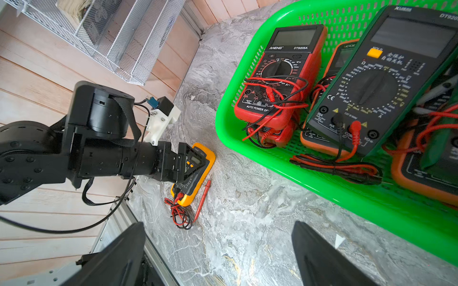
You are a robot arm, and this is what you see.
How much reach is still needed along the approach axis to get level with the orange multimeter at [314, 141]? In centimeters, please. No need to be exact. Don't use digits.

sixteen centimetres

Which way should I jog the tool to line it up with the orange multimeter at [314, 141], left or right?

right

